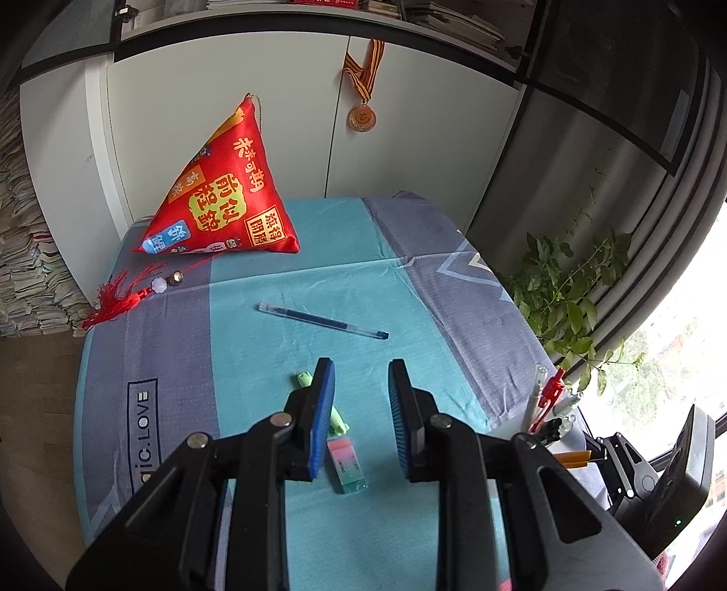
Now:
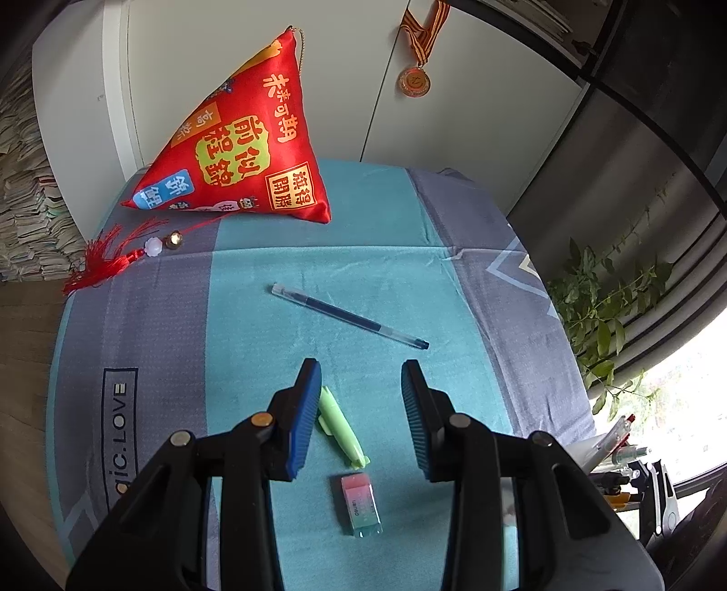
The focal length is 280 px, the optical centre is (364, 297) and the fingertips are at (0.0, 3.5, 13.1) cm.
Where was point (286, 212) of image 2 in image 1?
[263, 247]
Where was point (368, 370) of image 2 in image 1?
[341, 359]
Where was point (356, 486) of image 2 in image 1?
[340, 447]
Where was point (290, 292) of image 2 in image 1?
[273, 307]
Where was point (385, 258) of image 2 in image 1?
[347, 273]
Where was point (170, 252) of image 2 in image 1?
[174, 288]
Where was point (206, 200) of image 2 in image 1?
[200, 243]
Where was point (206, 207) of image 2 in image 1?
[200, 249]
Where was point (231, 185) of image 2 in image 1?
[219, 230]
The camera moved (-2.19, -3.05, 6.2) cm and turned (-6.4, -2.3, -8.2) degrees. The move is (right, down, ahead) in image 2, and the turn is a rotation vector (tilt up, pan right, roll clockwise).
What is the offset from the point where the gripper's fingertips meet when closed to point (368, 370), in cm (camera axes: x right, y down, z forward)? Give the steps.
Same point in image 1: (341, 359)
Lens distortion: small
Corrected for the turn = (341, 359) rotated by (6.4, 2.3, 8.2) degrees = (346, 324)
Parallax in y = 324 - 370 = -46 px
Pixels from centre = 324 - 297 = 27 px
Depth = (focal length * move down - pixels from centre * move ahead) / parallax = (280 * (-3.05) - 27 * 6.2) / (-46) = (-854 - 167.4) / (-46) = -1021.4 / (-46) = 22.2 cm
Right of the camera: about 0.3 cm
Down from the camera: about 6.0 cm
Offset = (right, down, depth) - fingertips = (0.3, 6.0, 22.2) - (0.0, 3.5, 13.1) = (0.3, 2.5, 9.1) cm
Would closing now pinch that exact spot? no
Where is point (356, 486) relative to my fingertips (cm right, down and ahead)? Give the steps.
Same point in image 1: (340, 447)
Lens distortion: too large to triangulate
Estimated depth: about 15.7 cm
Right of the camera: about -0.6 cm
Down from the camera: about 12.8 cm
Offset = (right, down, depth) - fingertips = (-0.6, 12.8, 15.7) - (0.0, 3.5, 13.1) = (-0.6, 9.3, 2.6) cm
Would closing now pinch that exact spot? no
